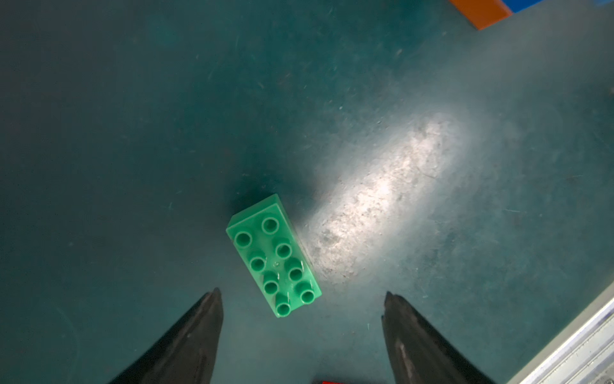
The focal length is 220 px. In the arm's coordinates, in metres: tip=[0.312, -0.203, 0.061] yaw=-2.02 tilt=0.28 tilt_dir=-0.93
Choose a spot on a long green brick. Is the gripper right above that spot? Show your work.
Long green brick: at (274, 256)
Going straight down, the gripper lands at: (298, 271)
Offset right in the image: about -0.013 m
Offset up in the image: about 0.008 m
Image right, in the arm's axes = (cos(yaw), sin(yaw)) = (cos(-2.02), sin(-2.02)) = (-0.434, -0.901)
Image up, in the arm's axes = (-sin(yaw), cos(yaw)) = (0.901, -0.434)
Move = offset right * image right + offset up * image up = -0.013 * (-0.434, -0.901) + 0.008 * (0.901, -0.434) = (0.013, 0.008) m
Goal = tip + move = (0.312, -0.203) + (0.013, 0.008) = (0.325, -0.195) m
Length of the move = sqrt(0.013^2 + 0.008^2) = 0.015 m
Lined up (within 0.02 m)? 0.015 < 0.02, so yes
